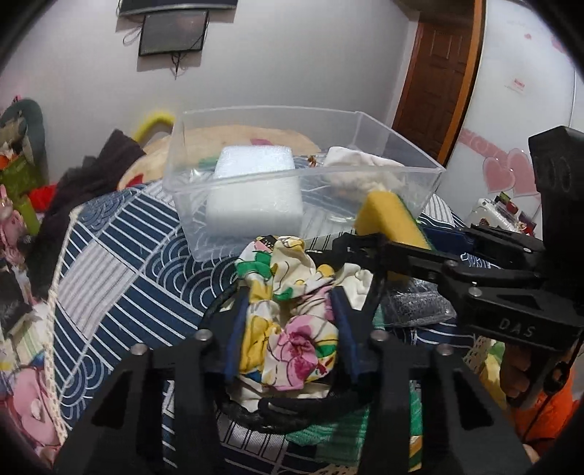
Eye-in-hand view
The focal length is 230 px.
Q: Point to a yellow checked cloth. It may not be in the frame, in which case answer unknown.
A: unknown
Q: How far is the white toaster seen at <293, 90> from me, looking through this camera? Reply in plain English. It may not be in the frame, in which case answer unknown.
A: unknown
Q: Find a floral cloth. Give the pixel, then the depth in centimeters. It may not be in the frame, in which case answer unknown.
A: <292, 322>, 9.8 centimetres
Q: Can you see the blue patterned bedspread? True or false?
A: true
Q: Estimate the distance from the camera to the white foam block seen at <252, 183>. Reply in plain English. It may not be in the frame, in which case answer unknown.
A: It's 12.6 centimetres away.
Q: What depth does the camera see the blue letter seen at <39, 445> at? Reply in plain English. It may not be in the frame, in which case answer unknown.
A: unknown
